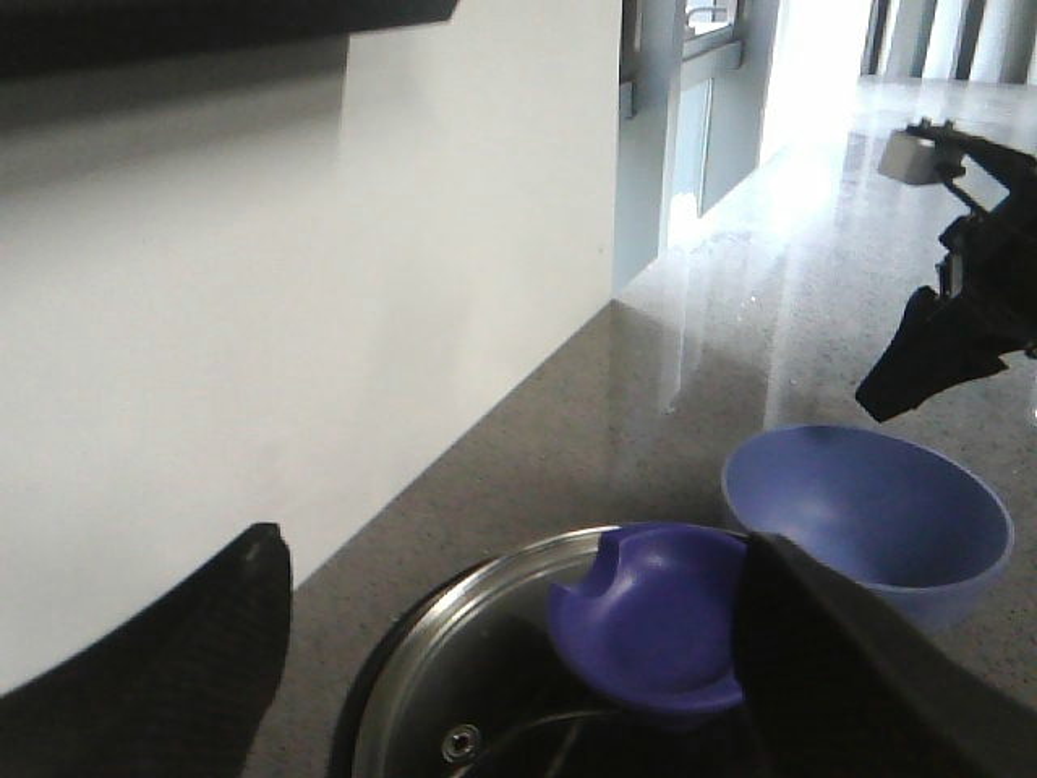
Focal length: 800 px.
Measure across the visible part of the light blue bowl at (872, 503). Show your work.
Physical size ≈ 15.1 cm
Edge pixels: (747, 441), (997, 577)
Apparent size = √((997 − 747)² + (577 − 441)²) = 285 px
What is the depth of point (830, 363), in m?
0.713
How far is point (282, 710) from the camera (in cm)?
39.8
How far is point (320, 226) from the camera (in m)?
0.429
